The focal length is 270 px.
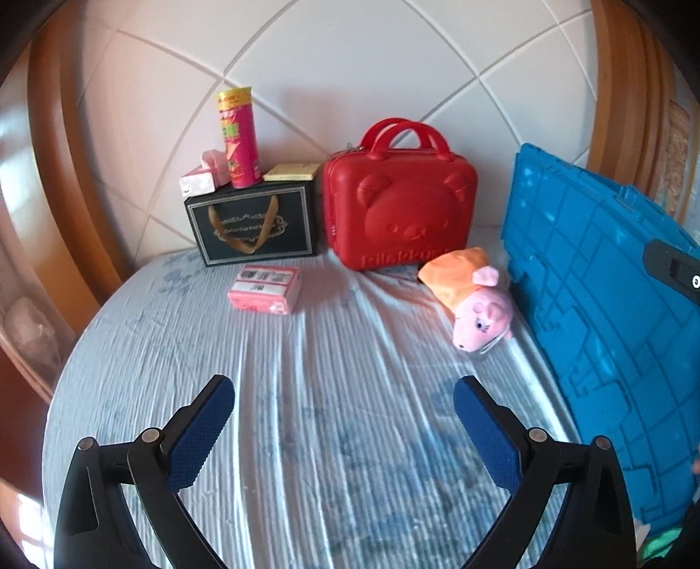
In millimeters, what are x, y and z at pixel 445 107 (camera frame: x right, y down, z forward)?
(235, -442, 478)

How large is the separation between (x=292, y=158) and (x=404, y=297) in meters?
0.40

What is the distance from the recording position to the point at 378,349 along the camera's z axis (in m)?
0.40

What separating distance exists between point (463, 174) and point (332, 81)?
335 millimetres

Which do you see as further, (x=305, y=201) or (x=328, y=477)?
(x=305, y=201)

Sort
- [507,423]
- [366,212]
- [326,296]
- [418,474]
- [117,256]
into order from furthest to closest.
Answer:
[117,256], [326,296], [366,212], [418,474], [507,423]

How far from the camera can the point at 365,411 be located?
32.8 cm

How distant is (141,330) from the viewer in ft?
1.45

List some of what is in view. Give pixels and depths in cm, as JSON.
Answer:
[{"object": "tall pink snack tube", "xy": [239, 138], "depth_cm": 40.4}, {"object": "pink pig plush toy", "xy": [475, 300], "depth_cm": 37.4}, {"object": "red bear-faced carry case", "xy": [400, 197], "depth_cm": 41.6}, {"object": "bed", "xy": [328, 416], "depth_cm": 32.5}, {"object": "black gift box", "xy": [256, 226], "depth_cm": 52.4}, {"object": "white quilted headboard", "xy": [350, 66], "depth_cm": 41.1}]

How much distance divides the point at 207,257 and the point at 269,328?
0.27 m

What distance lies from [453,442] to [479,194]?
0.63 metres

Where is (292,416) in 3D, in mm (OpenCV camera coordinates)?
(-68, 154, 326)

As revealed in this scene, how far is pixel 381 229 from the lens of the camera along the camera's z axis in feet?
1.47

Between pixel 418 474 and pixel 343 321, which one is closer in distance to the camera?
pixel 418 474

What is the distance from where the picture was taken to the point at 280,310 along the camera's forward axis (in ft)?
1.47

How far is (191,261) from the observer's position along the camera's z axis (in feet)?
2.00

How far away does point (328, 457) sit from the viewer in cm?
28.5

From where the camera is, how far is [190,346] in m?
0.41
